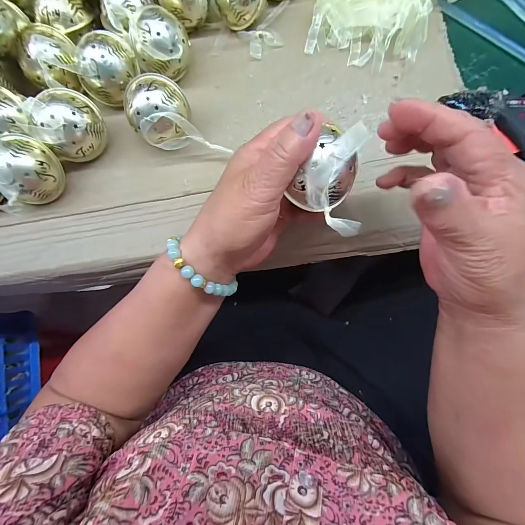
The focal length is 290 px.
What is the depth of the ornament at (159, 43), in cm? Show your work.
Edges: (159, 5), (159, 73)
Actual size ~ 6.7 cm
Size in the image = 73 - 5 = 68 px
Distance from the camera = focal length * actual size / size in the image = 290 * 6.7 / 68 = 28.6 cm
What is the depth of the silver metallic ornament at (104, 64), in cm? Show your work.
Edges: (108, 31), (108, 106)
Actual size ~ 7.3 cm
Size in the image = 106 - 31 = 75 px
Distance from the camera = focal length * actual size / size in the image = 290 * 7.3 / 75 = 28.2 cm
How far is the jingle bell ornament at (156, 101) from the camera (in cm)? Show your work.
Edges: (157, 73), (157, 147)
Actual size ~ 7.1 cm
Size in the image = 147 - 73 = 74 px
Distance from the camera = focal length * actual size / size in the image = 290 * 7.1 / 74 = 27.8 cm
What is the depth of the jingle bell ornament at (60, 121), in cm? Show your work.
Edges: (28, 125), (105, 125)
Actual size ~ 7.4 cm
Size in the image = 105 - 28 = 77 px
Distance from the camera = focal length * actual size / size in the image = 290 * 7.4 / 77 = 27.9 cm
